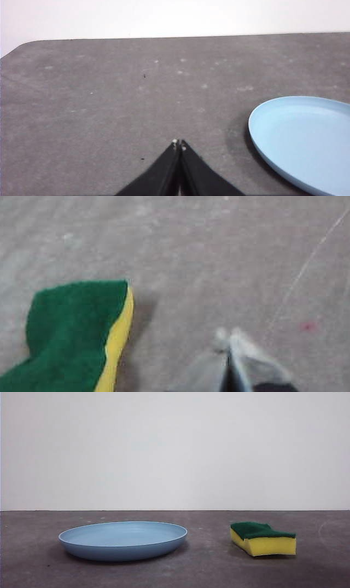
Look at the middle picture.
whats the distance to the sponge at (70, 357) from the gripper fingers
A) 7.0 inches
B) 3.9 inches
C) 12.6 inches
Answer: A
